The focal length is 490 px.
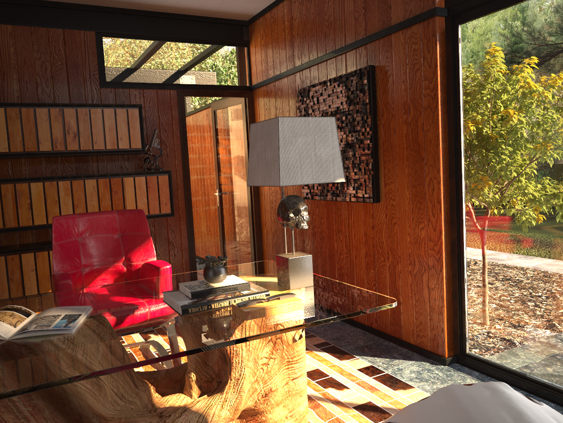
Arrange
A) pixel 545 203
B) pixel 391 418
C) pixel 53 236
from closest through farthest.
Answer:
pixel 391 418 < pixel 545 203 < pixel 53 236

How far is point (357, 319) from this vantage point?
3.52m

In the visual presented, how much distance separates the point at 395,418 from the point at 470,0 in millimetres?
2115

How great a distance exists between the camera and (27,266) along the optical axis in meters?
3.59

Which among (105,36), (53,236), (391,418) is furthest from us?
(105,36)

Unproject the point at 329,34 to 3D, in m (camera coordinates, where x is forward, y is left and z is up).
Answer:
(3.51, -0.34, 1.27)

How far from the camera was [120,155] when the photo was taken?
4166 mm

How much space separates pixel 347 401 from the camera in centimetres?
241

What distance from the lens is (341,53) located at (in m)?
3.36

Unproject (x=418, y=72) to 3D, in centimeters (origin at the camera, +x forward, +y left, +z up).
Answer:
(277, -78, 79)

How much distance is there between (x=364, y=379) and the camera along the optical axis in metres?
2.65

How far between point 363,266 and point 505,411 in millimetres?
2218

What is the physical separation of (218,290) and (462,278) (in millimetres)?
1485

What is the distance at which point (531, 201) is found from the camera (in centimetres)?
231

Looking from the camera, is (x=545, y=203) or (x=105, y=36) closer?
(x=545, y=203)

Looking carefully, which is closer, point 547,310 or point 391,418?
point 391,418

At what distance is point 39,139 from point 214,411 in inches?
103

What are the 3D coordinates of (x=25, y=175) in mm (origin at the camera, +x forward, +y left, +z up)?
(3836, 2018, 283)

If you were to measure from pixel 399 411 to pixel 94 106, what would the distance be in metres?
3.30

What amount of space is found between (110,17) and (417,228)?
3051 mm

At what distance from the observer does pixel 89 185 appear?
376 cm

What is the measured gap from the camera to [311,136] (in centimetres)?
200
